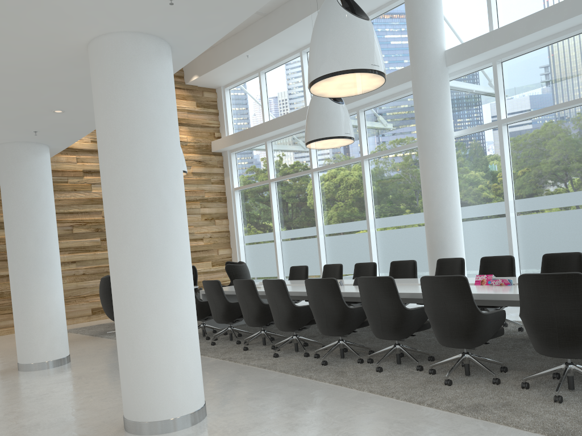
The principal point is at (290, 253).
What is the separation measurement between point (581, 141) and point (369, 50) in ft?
14.9

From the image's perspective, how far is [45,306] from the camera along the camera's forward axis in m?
6.87

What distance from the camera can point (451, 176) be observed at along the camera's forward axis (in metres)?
8.94

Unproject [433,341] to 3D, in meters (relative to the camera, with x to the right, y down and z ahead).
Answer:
(1.76, 1.10, 6.24)

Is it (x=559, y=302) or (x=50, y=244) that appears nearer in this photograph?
(x=559, y=302)

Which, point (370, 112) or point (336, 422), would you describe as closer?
point (336, 422)

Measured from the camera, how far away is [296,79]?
12.7 m

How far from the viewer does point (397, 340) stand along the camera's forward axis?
517cm

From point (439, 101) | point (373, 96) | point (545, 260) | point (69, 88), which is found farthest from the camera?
point (373, 96)

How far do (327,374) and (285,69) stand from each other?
9855mm

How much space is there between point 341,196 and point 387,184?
134cm

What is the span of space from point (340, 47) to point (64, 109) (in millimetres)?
3109

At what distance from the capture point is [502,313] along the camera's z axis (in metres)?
4.41

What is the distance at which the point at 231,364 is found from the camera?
6.09 meters

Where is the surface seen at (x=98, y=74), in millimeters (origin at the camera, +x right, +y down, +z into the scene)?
(-1492, -1384, 3908)

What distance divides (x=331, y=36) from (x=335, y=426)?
12.8ft

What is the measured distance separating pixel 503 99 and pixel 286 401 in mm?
6977

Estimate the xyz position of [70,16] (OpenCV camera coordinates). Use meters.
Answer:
(-1.55, -1.66, 3.55)

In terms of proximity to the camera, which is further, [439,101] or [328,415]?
[439,101]

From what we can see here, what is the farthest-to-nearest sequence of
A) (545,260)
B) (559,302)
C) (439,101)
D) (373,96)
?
(373,96)
(439,101)
(545,260)
(559,302)

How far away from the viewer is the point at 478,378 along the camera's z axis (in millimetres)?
4525

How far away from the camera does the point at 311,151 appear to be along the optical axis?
12282mm

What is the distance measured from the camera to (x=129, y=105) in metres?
3.85
